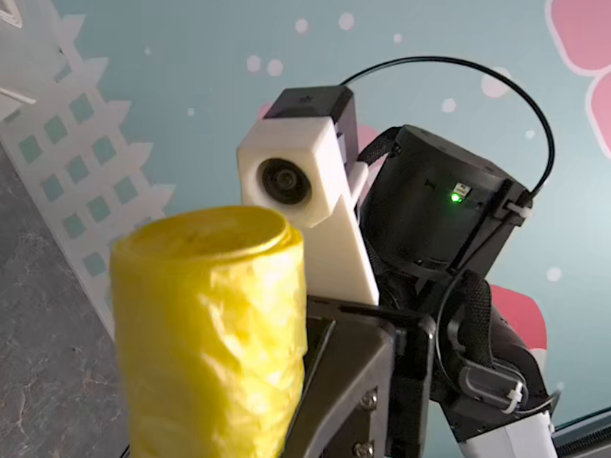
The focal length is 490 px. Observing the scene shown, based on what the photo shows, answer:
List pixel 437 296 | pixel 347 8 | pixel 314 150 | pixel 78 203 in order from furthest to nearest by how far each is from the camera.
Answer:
pixel 78 203, pixel 347 8, pixel 437 296, pixel 314 150

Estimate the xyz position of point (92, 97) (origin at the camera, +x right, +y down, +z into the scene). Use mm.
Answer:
(-288, -166, 638)

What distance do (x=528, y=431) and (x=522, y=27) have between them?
428mm

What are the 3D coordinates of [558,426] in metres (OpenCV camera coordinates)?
(0.306, 0.234, 0.658)

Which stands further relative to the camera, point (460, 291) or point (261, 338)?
point (460, 291)

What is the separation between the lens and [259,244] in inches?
4.92

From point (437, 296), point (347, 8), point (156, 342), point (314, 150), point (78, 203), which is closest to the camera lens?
point (156, 342)

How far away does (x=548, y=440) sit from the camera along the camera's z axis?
350mm

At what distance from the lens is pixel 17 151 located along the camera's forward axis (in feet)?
2.112

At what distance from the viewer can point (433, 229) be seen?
10.23 inches

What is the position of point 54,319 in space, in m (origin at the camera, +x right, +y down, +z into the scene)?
(-0.284, 0.095, 0.510)

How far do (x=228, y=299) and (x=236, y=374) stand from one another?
20 mm

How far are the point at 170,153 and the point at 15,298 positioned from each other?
0.267 m

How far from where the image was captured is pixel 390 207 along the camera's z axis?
0.266 m

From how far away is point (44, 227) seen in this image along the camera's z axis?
57.5cm

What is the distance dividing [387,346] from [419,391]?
42 millimetres

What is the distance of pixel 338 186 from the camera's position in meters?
0.184

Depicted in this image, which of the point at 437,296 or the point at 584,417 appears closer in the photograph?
the point at 437,296

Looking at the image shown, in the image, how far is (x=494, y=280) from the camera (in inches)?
25.28

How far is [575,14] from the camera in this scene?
1.984 feet

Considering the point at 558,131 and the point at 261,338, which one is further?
the point at 558,131

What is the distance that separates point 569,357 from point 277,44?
499 millimetres

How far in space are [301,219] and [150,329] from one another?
0.262 feet
